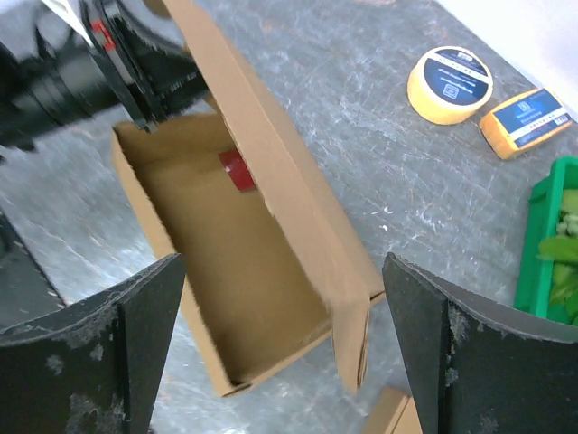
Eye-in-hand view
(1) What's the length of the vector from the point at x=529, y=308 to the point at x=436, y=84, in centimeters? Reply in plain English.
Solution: The actual distance between the point at x=529, y=308 and the point at x=436, y=84 is close to 30.5 cm.
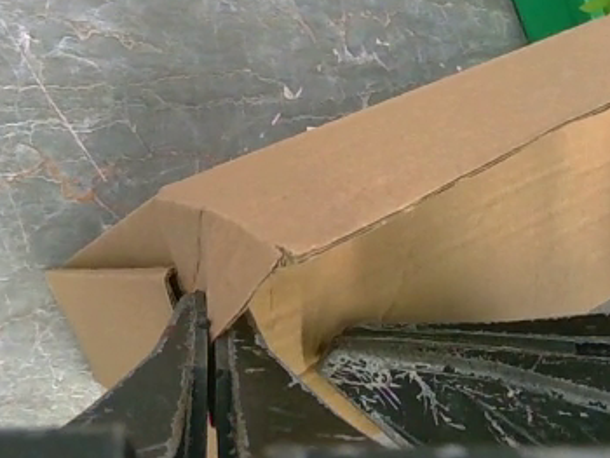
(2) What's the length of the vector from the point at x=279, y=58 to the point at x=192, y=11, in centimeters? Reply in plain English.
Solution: The actual distance between the point at x=279, y=58 and the point at x=192, y=11 is close to 5.5 cm.
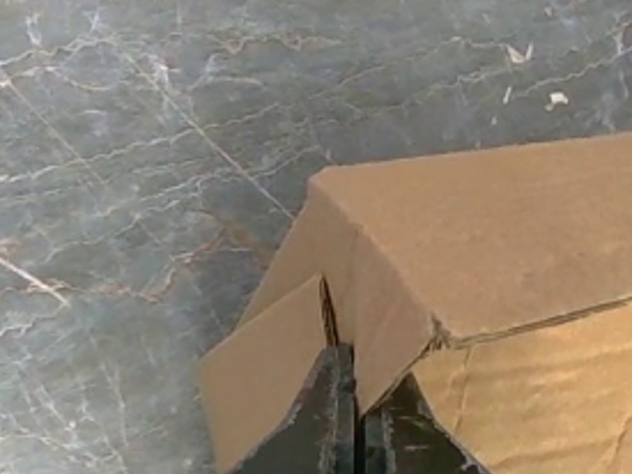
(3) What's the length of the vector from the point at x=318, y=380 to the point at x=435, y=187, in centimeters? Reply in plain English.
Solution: The actual distance between the point at x=318, y=380 and the point at x=435, y=187 is close to 3.9 cm.
